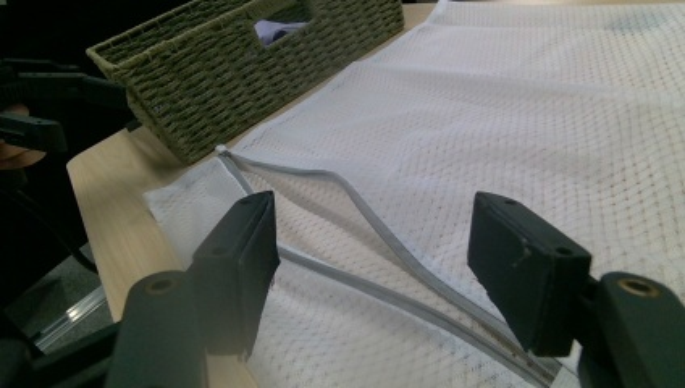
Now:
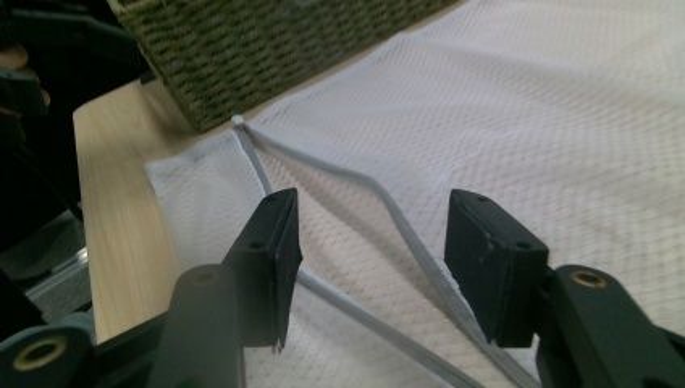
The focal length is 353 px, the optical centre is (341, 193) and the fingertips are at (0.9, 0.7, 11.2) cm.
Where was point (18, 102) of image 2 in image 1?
[46, 141]
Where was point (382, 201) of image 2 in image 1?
[347, 195]
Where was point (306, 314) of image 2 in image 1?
[293, 285]
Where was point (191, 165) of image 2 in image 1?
[184, 191]
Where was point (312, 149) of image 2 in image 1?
[287, 163]
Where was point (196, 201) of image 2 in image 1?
[192, 218]
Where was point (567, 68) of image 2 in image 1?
[488, 75]
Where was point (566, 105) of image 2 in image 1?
[487, 103]
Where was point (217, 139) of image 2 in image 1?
[204, 167]
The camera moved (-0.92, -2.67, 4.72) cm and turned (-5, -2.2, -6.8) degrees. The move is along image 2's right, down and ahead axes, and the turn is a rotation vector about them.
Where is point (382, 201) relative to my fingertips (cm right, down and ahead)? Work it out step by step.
Match in image 1: (347, 195)
Lens distortion: small
Corrected for the turn = (347, 195) rotated by (5, 2.2, 6.8) degrees = (362, 166)
Disparity in y = 166 - 201 = -35 px
Pixels from centre = 166 - 193 = -27 px
Depth = (focal length * move down - pixels from centre * move ahead) / disparity = (353 * (-2.67) - (-27) * 4.72) / (-35) = (-942.51 - (-127.44)) / (-35) = -815.07 / (-35) = 23.3 cm
Right of the camera = (x - centre x) * depth / focal length = (382 - 341) * 23.3 / 353 = 2.7 cm
Down from the camera = (y - centre y) * depth / focal length = (201 - 193) * 23.3 / 353 = 0.5 cm
Offset = (right, down, depth) - fingertips = (2.7, 0.5, 23.3) - (0.9, 0.7, 11.2) = (1.8, -0.2, 12.1) cm
Between the fingers? no
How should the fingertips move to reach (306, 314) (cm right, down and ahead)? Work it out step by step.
Match in image 1: (293, 285)
Lens distortion: small
Corrected for the turn = (293, 285) rotated by (5, 2.2, 6.8) degrees = (299, 247)
Disparity in y = 247 - 314 = -67 px
Pixels from centre = 247 - 193 = 54 px
Depth = (focal length * move down - pixels from centre * move ahead) / disparity = (353 * (-2.67) - 54 * 4.72) / (-67) = (-942.51 - 254.88) / (-67) = -1197.39 / (-67) = 17.9 cm
Right of the camera = (x - centre x) * depth / focal length = (306 - 341) * 17.9 / 353 = -1.8 cm
Down from the camera = (y - centre y) * depth / focal length = (314 - 193) * 17.9 / 353 = 6.1 cm
Offset = (right, down, depth) - fingertips = (-1.8, 6.1, 17.9) - (0.9, 0.7, 11.2) = (-2.7, 5.4, 6.7) cm
Between the fingers? no
